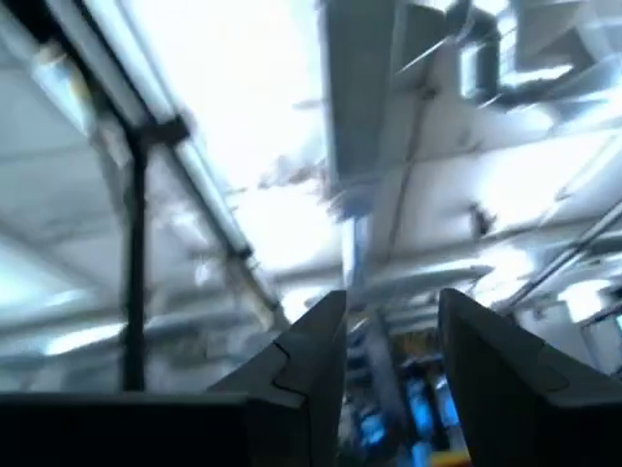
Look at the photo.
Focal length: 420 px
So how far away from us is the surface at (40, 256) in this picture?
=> It's roughly 2.03 m from the lens.
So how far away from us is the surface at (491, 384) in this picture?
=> It's roughly 0.07 m from the lens.
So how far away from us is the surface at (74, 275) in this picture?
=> It's roughly 2.23 m from the lens.
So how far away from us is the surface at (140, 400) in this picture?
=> It's roughly 0.04 m from the lens.
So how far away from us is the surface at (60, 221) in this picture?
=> It's roughly 1.82 m from the lens.
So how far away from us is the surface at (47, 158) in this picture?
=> It's roughly 1.51 m from the lens.
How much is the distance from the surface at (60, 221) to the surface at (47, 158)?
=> The distance is about 0.40 m.
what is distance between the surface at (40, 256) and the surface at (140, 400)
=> I get 2.33 m.
